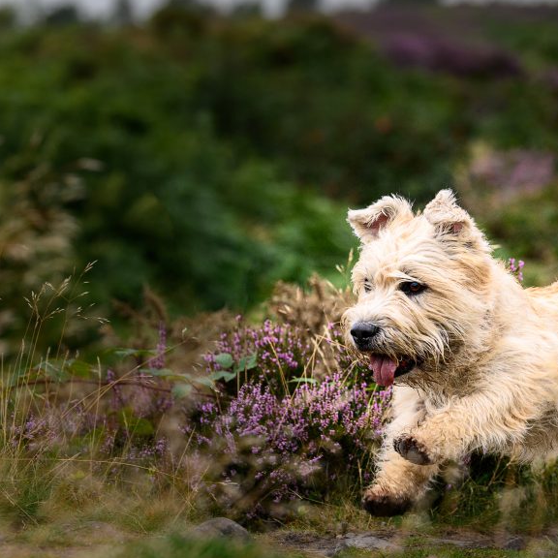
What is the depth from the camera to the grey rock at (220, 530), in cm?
491.8
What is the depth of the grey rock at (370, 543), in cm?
537.1
